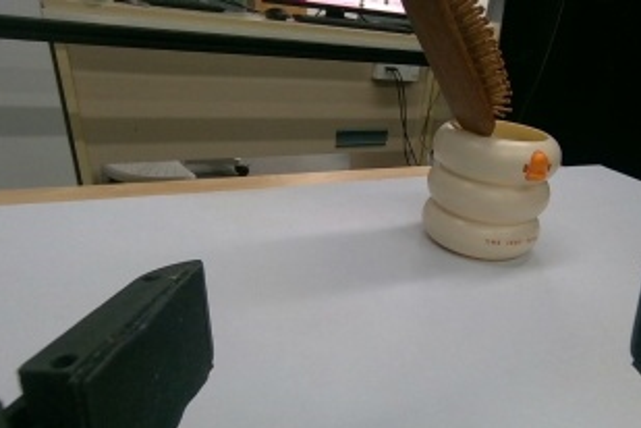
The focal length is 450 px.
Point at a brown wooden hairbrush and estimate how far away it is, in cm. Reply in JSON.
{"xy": [451, 25], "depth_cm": 28.9}
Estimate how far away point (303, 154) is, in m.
1.62
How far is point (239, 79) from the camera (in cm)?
139.0
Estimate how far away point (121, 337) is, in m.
0.07
